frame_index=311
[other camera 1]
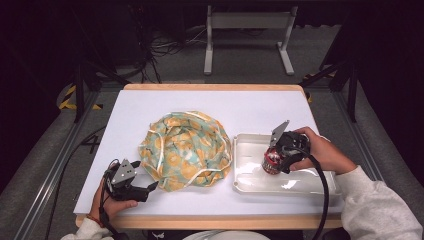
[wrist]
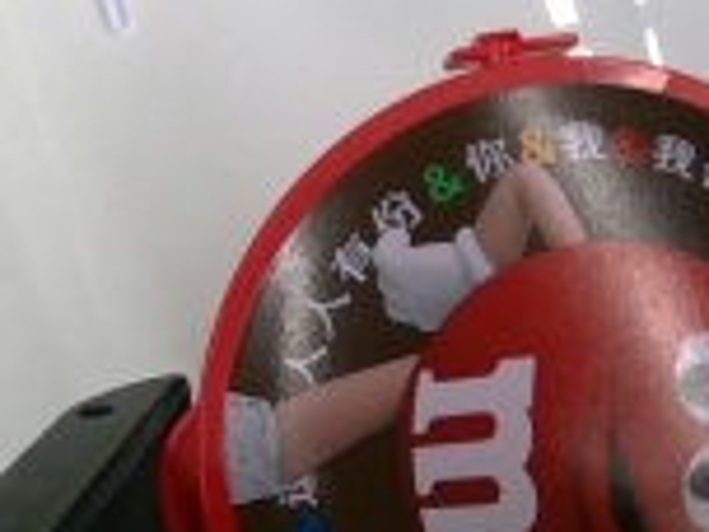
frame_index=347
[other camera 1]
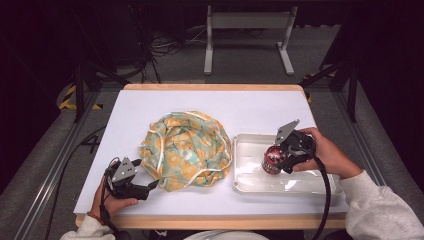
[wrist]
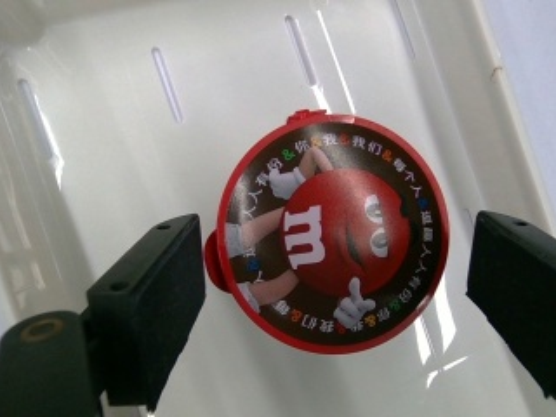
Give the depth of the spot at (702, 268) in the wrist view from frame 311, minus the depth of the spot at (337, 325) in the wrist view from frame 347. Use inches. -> -0.9
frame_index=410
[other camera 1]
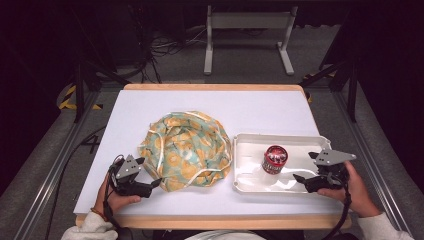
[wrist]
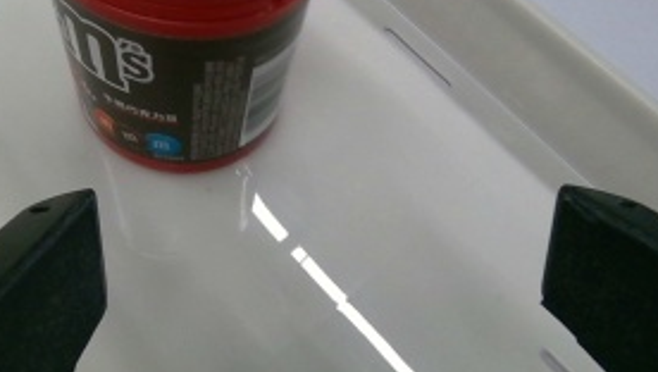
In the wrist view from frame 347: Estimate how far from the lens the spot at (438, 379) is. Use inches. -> 7.1
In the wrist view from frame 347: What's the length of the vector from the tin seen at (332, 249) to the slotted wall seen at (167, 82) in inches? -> 4.6
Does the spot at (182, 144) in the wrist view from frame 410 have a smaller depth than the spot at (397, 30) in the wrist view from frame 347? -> yep
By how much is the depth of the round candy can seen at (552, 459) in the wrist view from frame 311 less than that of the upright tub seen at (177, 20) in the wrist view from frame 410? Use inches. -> 1.0
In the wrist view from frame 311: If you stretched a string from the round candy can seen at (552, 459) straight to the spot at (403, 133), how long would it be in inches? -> 1.1
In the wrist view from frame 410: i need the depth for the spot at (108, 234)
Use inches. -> 5.6
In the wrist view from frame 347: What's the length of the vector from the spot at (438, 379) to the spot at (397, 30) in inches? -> 7.0
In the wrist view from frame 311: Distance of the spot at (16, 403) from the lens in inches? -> 6.1
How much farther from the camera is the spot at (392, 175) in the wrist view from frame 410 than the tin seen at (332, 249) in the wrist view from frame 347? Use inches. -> 3.1
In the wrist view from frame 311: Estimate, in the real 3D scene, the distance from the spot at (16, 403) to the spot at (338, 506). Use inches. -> 3.6
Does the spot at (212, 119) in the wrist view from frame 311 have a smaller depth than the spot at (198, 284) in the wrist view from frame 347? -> nope
